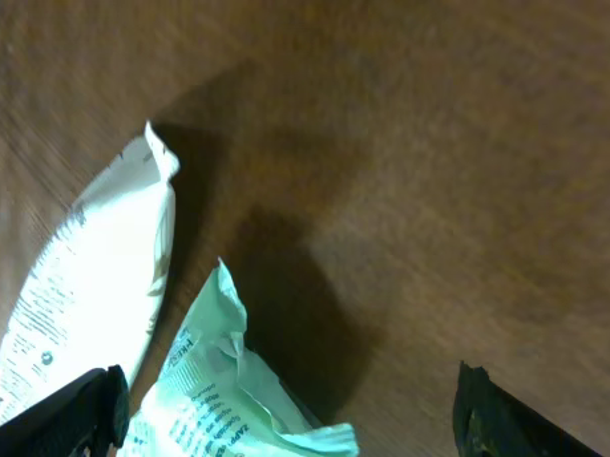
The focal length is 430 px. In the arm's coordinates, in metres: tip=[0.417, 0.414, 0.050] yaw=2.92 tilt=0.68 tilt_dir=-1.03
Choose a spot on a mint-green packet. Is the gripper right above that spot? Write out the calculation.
Mint-green packet: at (219, 425)
Spot straight below the gripper: (361, 348)
Gap right in the image ≈ -0.023 m
Gap up in the image ≈ -0.014 m
Image right, in the arm's axes = (cos(yaw), sin(yaw)) = (cos(2.92), sin(2.92)) = (-0.976, 0.220)
Image up, in the arm's axes = (-sin(yaw), cos(yaw)) = (-0.220, -0.976)
Move = gap right × image right + gap up × image up = -0.023 × (-0.976, 0.220) + (-0.014) × (-0.220, -0.976) = (0.026, 0.009) m
New position = tip + move = (0.417, 0.414) + (0.026, 0.009) = (0.443, 0.423) m
Distance to move = √(0.026² + 0.009²) = 0.028 m
Lined up (within 0.02 m)? 0.028 ≥ 0.02, so no
